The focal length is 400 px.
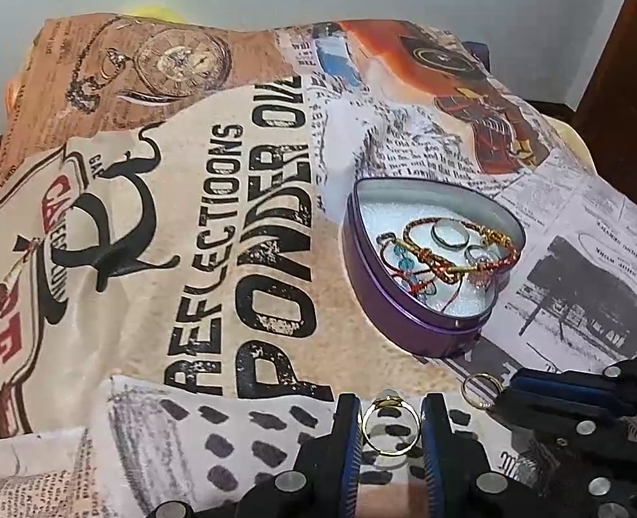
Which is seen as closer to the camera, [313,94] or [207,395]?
[207,395]

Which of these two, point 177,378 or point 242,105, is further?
point 242,105

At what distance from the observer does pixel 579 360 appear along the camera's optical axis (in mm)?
174

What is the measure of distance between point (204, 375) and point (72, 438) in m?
0.070

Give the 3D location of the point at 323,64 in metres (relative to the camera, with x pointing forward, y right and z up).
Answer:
(0.596, -0.004, 0.318)

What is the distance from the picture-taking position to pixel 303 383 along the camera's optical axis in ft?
0.517

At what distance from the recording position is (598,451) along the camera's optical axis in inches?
3.56

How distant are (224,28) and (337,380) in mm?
1335

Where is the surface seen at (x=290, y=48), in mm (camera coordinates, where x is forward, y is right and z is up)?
(633, -64, 373)

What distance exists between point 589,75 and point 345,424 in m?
2.353

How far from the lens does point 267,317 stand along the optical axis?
0.174 meters

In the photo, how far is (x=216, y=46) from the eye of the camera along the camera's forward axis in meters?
0.473

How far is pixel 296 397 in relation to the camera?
0.488ft

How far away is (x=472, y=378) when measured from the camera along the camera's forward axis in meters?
0.176

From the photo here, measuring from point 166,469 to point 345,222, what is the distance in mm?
152

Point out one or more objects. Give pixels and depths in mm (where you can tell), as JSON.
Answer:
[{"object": "purple heart-shaped tin", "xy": [392, 305], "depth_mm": 177}, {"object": "gold ring", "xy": [391, 429]}, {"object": "printed bedspread", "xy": [198, 279], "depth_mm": 190}]

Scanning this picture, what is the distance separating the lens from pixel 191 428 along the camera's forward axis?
119 millimetres

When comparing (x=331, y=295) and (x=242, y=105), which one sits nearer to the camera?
(x=331, y=295)
